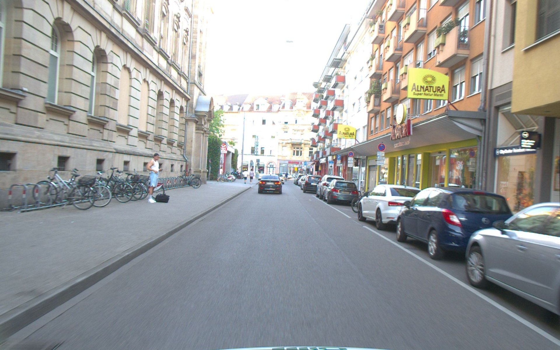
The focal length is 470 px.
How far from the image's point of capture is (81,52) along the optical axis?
1720cm

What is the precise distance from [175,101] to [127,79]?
10.5m

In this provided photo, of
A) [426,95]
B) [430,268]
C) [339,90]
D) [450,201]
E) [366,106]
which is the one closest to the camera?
[430,268]

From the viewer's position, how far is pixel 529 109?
1332cm

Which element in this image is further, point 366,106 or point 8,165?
point 366,106

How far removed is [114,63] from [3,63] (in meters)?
7.67

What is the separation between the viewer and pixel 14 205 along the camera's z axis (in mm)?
12278

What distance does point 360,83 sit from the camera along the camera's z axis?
4813cm

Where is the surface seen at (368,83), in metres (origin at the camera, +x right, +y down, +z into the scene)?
(7.81, -7.80, 43.69)

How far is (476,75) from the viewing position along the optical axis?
19.9m

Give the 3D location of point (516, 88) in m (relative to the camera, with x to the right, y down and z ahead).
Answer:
(6.88, -2.36, 13.98)

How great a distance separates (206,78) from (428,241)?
35778 millimetres

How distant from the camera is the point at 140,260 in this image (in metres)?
7.93

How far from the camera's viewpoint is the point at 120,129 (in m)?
22.1

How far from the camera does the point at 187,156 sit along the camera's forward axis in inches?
1483

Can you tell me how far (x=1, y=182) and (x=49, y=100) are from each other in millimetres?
3524

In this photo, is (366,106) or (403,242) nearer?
(403,242)

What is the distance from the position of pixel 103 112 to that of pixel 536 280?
60.1ft

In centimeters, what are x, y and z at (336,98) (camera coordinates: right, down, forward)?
(743, -997, 6695)

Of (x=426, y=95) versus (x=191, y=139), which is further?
(x=191, y=139)

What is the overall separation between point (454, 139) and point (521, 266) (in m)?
15.7

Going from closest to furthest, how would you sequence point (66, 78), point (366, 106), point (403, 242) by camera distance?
point (403, 242) < point (66, 78) < point (366, 106)

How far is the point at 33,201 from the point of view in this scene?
13.8m
